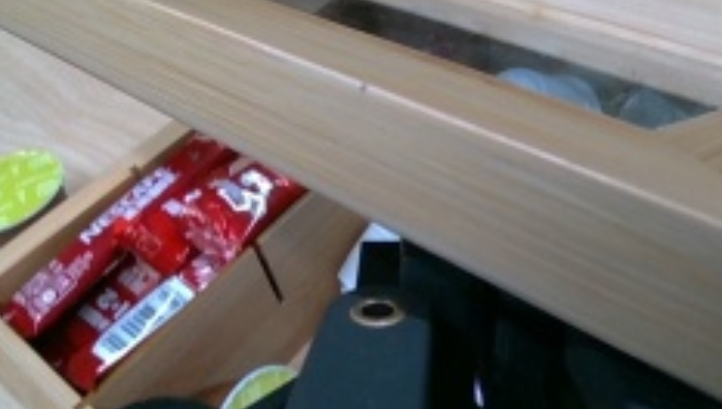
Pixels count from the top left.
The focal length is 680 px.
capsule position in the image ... (10, 187)
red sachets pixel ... (156, 237)
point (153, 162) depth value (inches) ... 10.4
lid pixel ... (450, 168)
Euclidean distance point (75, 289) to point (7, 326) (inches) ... 0.9
